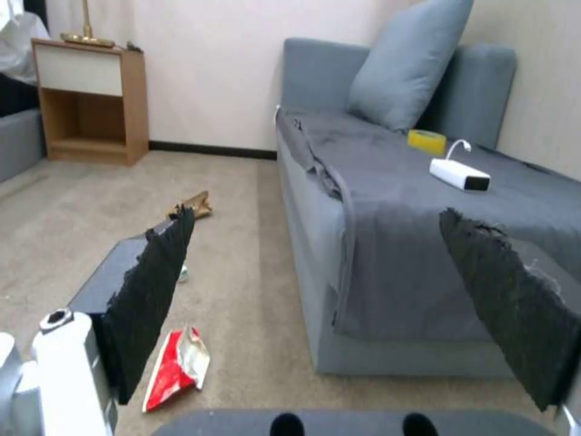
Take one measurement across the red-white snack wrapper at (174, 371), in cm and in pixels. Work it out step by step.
Actual size ≈ 9.7 cm
Endpoints: (154, 365), (203, 380)
Apparent size = √((203 − 154)² + (380 − 365)²) = 51 px
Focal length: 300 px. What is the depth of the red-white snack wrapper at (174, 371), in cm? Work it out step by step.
Distance = focal length × actual size / apparent size = 300 × 9.7 / 51 = 57.1 cm
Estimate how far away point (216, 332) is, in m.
0.702
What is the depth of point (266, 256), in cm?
100.5
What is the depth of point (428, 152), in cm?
91.7
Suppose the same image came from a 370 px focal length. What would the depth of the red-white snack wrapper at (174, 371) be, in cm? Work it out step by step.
Distance = focal length × actual size / apparent size = 370 × 9.7 / 51 = 70.4 cm
